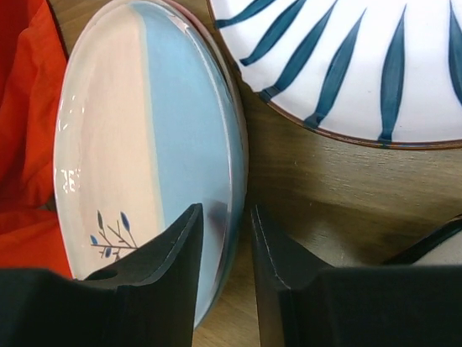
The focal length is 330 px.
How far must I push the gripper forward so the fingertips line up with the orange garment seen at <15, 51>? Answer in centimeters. 23.6
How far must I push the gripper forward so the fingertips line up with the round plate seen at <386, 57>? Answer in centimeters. 3.2
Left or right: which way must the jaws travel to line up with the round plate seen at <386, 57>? right
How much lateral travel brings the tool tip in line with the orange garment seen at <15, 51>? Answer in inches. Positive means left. 9.0
